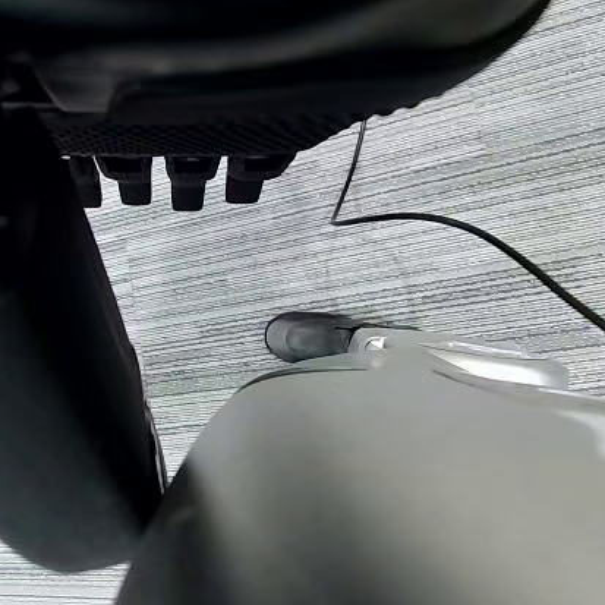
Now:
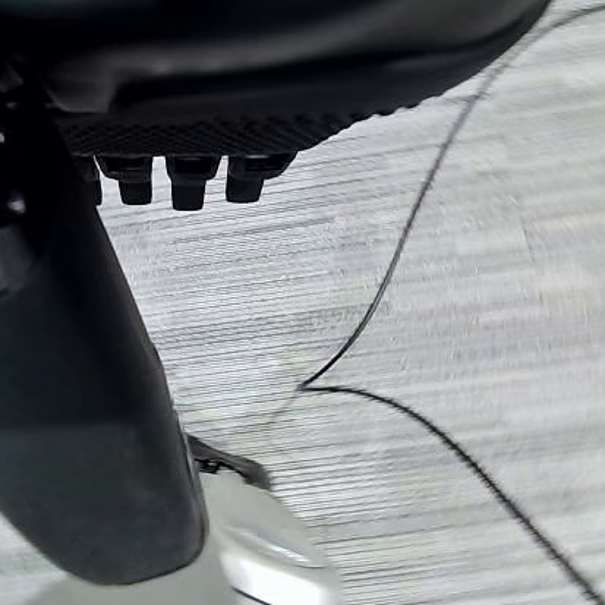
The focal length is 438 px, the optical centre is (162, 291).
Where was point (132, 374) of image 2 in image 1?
on the gripper
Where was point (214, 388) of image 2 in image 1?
[144, 267]
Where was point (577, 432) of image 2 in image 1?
[501, 275]
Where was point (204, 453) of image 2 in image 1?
hidden
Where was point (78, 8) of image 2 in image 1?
on the gripper
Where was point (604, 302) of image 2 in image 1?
[530, 137]
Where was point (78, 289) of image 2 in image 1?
on the gripper
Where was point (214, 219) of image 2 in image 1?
hidden
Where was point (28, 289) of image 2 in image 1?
on the gripper
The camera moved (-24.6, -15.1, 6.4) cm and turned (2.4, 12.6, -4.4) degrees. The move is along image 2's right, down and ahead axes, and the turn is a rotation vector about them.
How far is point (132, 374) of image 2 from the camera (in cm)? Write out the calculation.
Match in image 1: it moves with the camera, so can't triangulate
Depth by eye ~ 7.9 cm
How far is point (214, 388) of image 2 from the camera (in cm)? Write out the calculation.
Match in image 1: (144, 267)
Lens distortion: small
Without the rotation = (144, 267) rotated by (-2.4, -12.6, 4.4) degrees = (46, 280)
Parallax in x = 46 - 214 = -168 px
Pixels from centre = 46 - 162 = -116 px
Depth = (focal length * move right - pixels from centre * move ahead) / parallax = (438 * (-24.6) - (-116) * 6.4) / (-168) = (-10774.8 - (-742.4)) / (-168) = -10032.4 / (-168) = 59.7 cm
